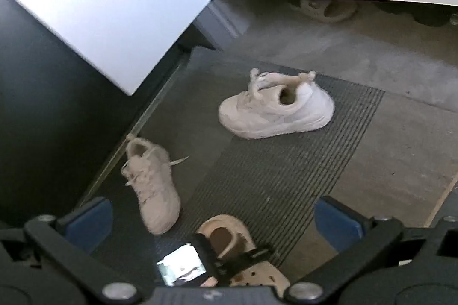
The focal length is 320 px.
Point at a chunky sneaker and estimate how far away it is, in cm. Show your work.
Position in the image: (277, 109)
Edges: (276, 72), (276, 136)
Apparent size = 136 - 72 = 64 px
Physical size ≈ 14.1 cm
Distance from the camera = focal length * physical size / apparent size = 320 * 14.1 / 64 = 70.5 cm
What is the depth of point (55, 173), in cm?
100.3
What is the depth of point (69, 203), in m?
1.06
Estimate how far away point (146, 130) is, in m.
1.06
